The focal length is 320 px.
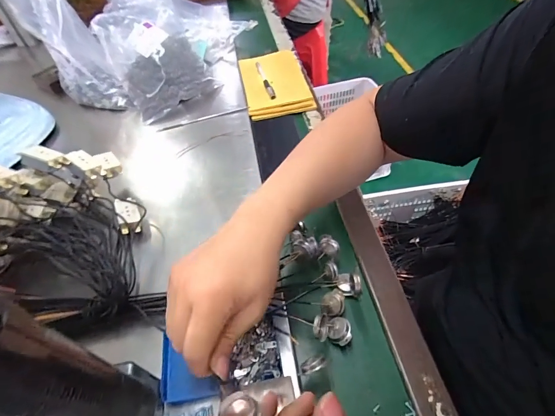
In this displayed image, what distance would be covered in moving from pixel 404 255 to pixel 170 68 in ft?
2.48

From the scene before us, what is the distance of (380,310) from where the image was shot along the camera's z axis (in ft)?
1.21

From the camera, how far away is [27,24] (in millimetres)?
541

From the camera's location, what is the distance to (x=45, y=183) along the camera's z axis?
406 millimetres

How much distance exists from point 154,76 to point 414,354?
600mm

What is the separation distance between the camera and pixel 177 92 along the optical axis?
0.62 metres

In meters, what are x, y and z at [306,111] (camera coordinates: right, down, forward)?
(0.055, -0.184, 0.621)

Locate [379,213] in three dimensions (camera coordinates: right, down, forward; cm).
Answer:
(36.1, 1.9, 115.3)

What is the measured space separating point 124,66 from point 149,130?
0.16 m

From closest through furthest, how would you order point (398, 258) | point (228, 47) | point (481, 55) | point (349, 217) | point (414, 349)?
point (481, 55)
point (414, 349)
point (349, 217)
point (228, 47)
point (398, 258)

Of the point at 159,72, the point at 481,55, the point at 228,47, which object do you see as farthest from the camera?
the point at 228,47

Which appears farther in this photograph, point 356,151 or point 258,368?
point 356,151

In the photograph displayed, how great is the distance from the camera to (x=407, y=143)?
362mm

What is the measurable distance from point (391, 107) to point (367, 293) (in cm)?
21.4

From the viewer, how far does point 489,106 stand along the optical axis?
0.28m

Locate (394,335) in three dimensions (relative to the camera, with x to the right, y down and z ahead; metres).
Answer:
(0.126, 0.137, 0.350)

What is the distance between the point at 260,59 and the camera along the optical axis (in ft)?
2.42

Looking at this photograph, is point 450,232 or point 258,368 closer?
point 258,368

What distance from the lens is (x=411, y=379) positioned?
1.060 feet

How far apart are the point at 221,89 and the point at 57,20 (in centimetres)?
29.5

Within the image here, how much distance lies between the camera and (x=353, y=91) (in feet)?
5.36

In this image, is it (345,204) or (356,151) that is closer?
(356,151)

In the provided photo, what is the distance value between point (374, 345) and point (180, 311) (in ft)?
0.73
